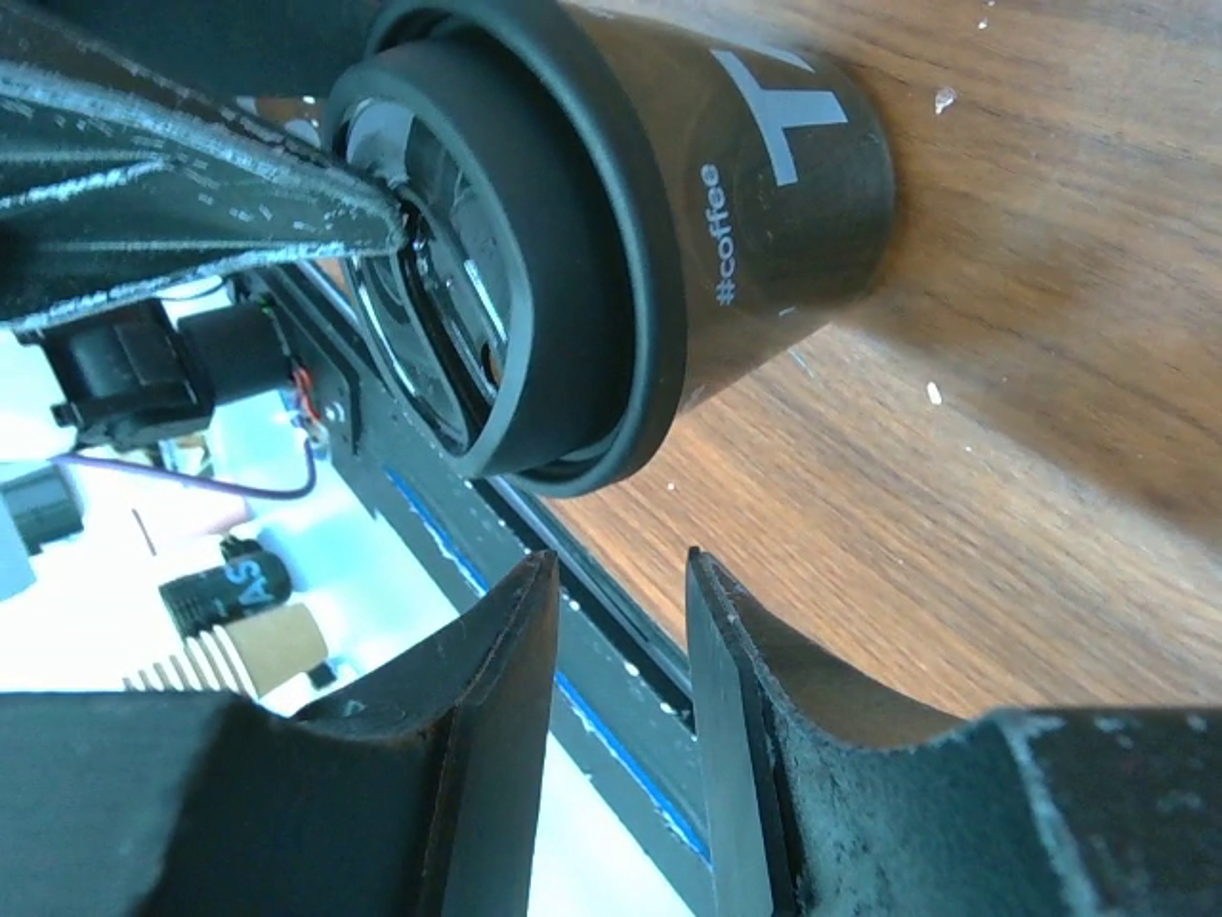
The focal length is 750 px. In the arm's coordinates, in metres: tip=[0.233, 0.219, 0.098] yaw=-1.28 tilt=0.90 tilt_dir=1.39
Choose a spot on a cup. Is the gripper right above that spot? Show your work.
Cup: at (764, 172)
Where the gripper would land: (868, 428)
Offset right in the image ≈ 0.007 m (as if seen from straight overhead; perspective puts the point's pixel left of the landing spot)
Offset up in the image ≈ 0.071 m
Image right, in the arm's axes = (cos(yaw), sin(yaw)) = (cos(-1.28), sin(-1.28)) = (0.287, -0.958)
Image up, in the arm's axes = (-sin(yaw), cos(yaw)) = (0.958, 0.287)
Move = offset right × image right + offset up × image up = 0.007 × (0.287, -0.958) + 0.071 × (0.958, 0.287) = (0.070, 0.014) m
Goal = tip + move = (0.233, 0.219) + (0.070, 0.014) = (0.303, 0.233) m
Distance to move = √(0.070² + 0.014²) = 0.071 m
Lined up (within 0.02 m)? 0.071 ≥ 0.02, so no
